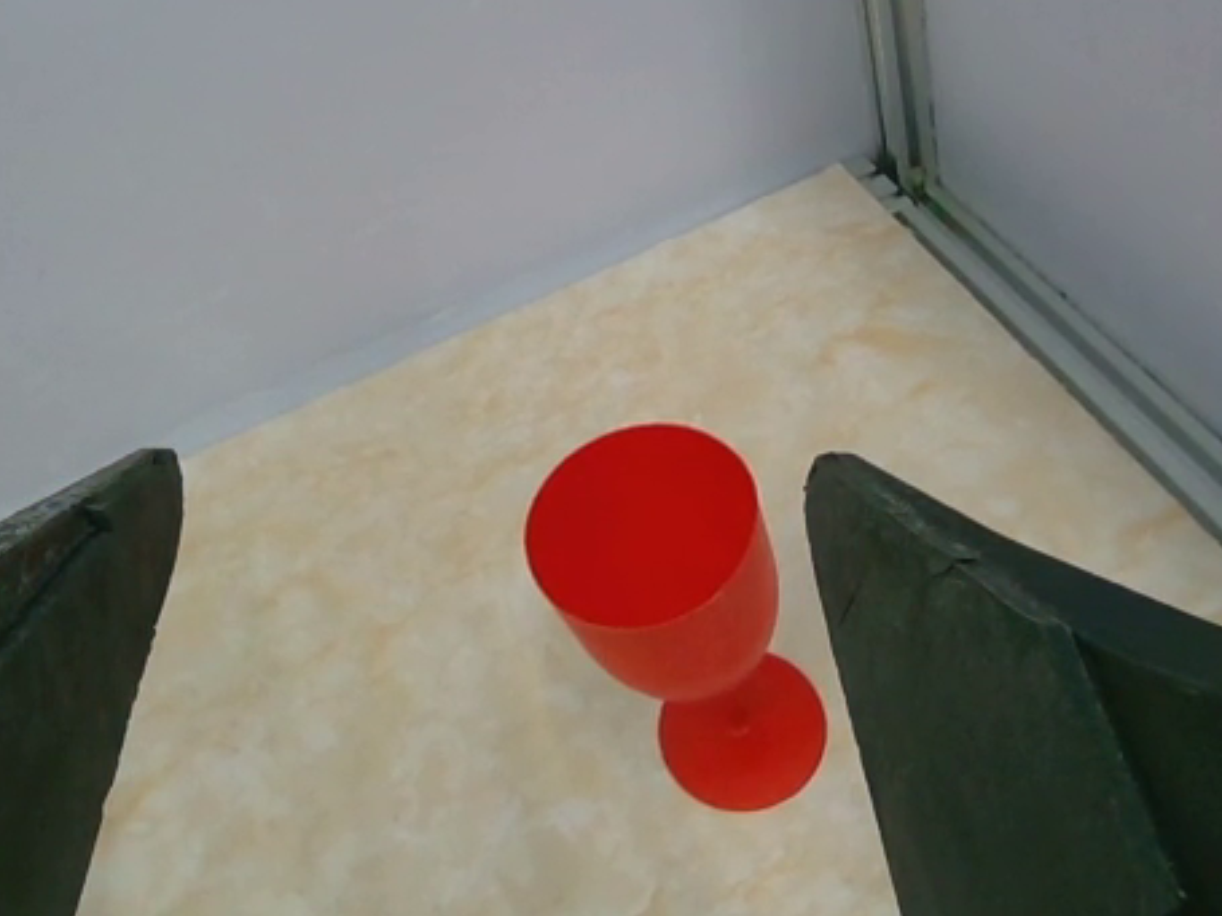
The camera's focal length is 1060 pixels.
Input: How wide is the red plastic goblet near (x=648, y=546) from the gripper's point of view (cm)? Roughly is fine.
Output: 7cm
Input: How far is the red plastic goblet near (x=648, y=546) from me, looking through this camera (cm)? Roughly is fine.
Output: 40cm
